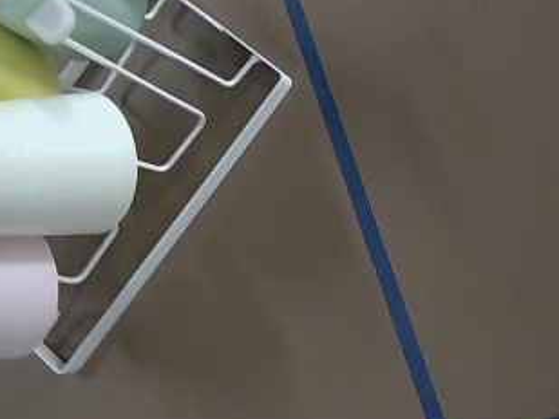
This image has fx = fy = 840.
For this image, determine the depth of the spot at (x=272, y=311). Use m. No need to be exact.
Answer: 0.49 meters.
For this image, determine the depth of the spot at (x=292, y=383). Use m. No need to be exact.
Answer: 0.48 meters.
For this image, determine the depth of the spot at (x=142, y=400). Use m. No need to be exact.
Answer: 0.52 meters.
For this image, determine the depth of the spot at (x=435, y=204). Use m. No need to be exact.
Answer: 0.46 meters.
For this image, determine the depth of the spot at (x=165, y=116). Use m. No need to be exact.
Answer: 0.53 meters.
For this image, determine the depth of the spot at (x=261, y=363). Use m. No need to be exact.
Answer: 0.49 meters.
